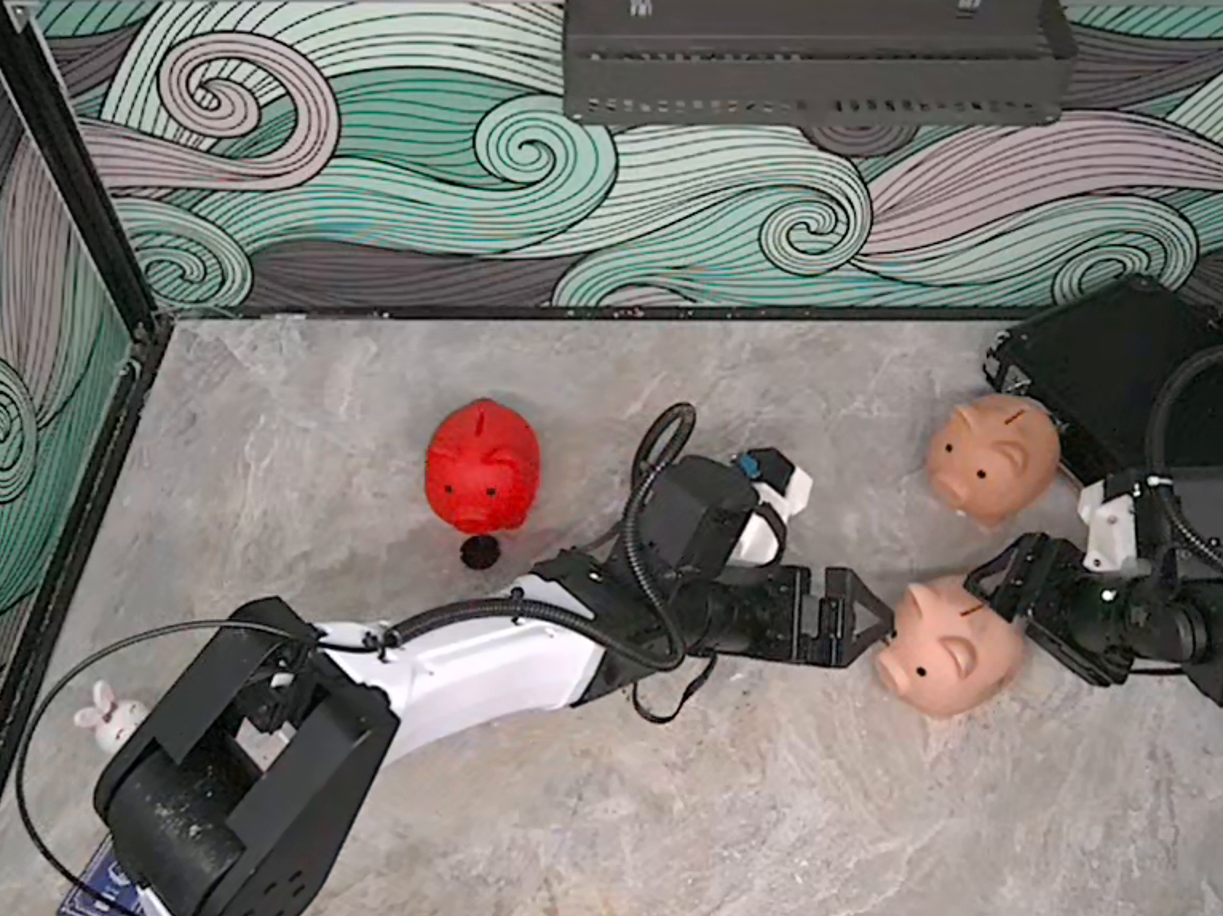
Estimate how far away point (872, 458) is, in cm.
112.8
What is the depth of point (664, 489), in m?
0.706
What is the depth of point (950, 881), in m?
0.862
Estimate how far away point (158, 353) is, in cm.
120.4
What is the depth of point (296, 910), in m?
0.503
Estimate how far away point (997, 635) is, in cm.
88.7
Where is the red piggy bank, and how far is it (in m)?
(484, 473), 1.003 m
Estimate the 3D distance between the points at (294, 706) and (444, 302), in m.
0.776
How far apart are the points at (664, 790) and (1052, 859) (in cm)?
29.4
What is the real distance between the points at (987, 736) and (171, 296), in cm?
93.8
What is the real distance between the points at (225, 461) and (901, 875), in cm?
70.8
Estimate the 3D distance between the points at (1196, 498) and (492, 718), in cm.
44.8
